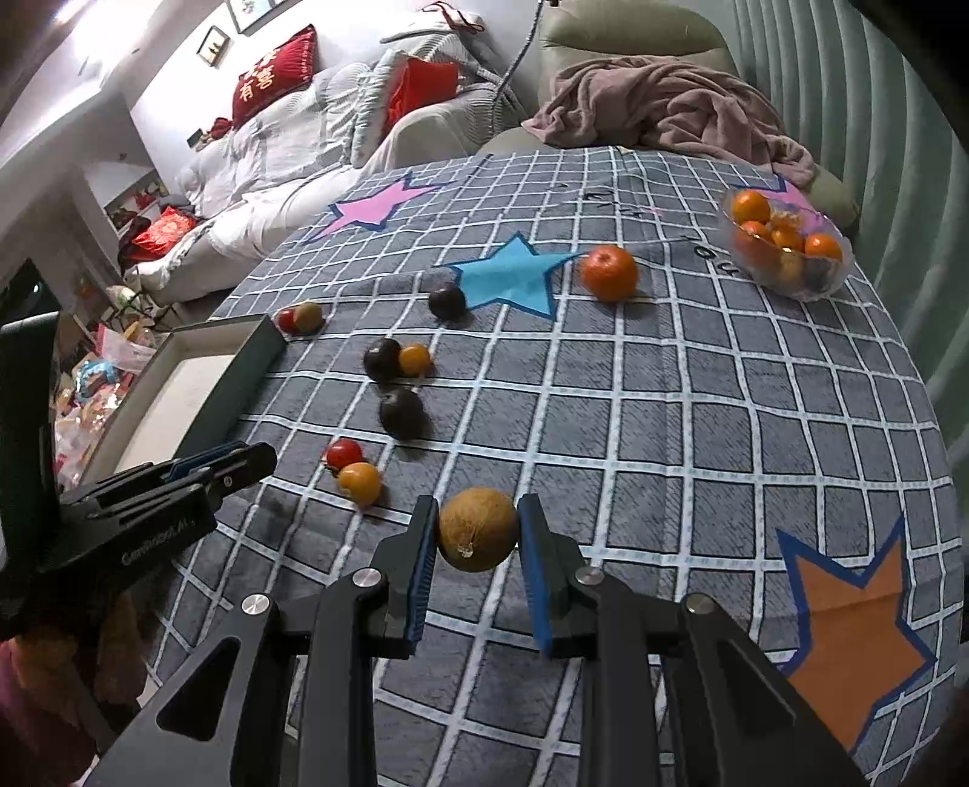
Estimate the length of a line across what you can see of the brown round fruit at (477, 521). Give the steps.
Actual size ≈ 2.6 cm
Edge pixels: (474, 486), (482, 572)
Size in the image = √((482 - 474)² + (572 - 486)²) = 86 px
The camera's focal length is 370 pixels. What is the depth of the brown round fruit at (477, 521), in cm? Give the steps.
Depth = focal length · actual size / size in the image = 370 · 2.6 / 86 = 11.2 cm
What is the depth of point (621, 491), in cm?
15.7
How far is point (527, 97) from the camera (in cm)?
103.4
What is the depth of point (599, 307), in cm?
23.3
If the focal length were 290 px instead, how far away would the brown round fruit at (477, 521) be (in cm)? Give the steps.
Depth = focal length · actual size / size in the image = 290 · 2.6 / 86 = 8.8 cm
